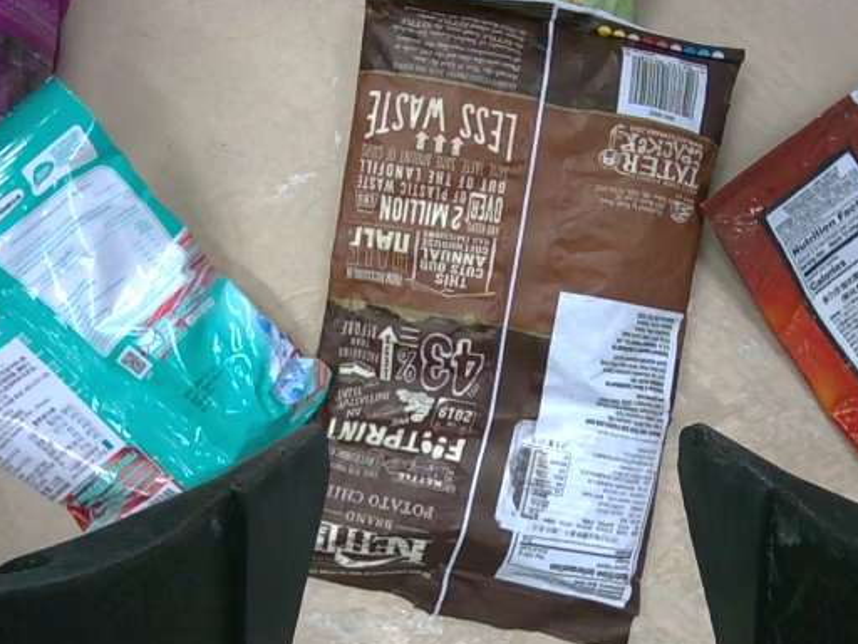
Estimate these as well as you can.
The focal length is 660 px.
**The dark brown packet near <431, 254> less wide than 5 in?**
no

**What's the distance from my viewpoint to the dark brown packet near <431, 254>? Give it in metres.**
0.290 m

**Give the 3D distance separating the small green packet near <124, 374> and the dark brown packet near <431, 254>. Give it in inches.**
5.4 in

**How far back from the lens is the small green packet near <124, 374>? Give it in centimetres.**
27.0 cm

